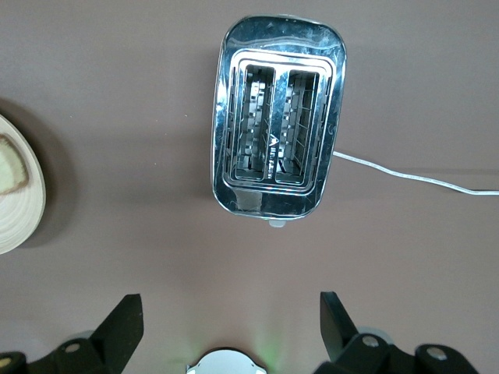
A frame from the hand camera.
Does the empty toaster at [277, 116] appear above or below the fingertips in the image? Above
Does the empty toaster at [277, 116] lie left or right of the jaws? Right
